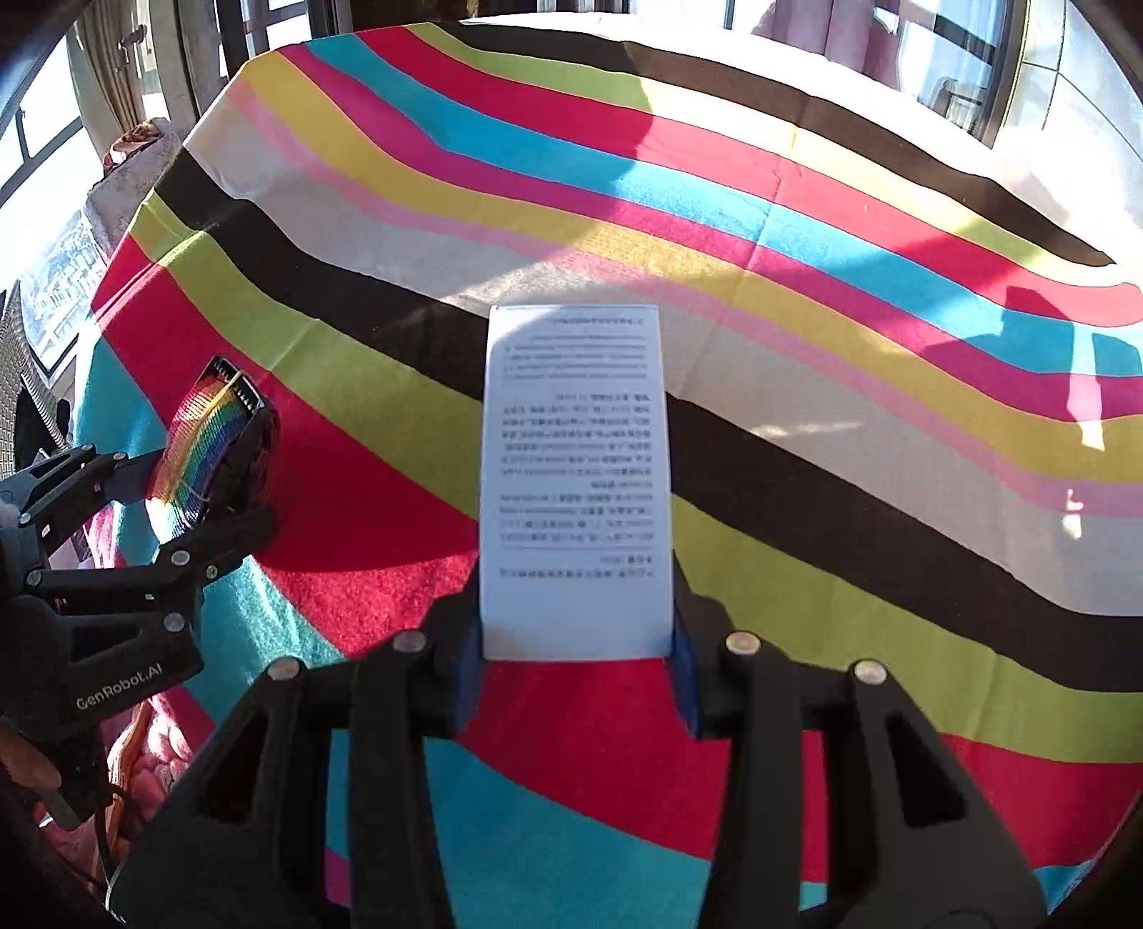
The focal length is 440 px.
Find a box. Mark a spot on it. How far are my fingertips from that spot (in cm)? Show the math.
Where the fingertips would meet: at (582, 571), depth: about 12.9 cm
Box: at (576, 487), depth: about 9.6 cm
Ahead = object depth - fingertip depth = 9.6 - 12.9 = -3.3 cm
Right of the fingertips: about -0.2 cm
Down from the fingertips: about -2.8 cm
Distance = sqrt(ahead^2 + right^2 + down^2) = sqrt((-3.3)^2 + (-0.2)^2 + (-2.8)^2) = 4.3 cm
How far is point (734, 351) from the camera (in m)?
0.202
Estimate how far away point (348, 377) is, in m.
0.187
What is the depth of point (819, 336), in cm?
21.4
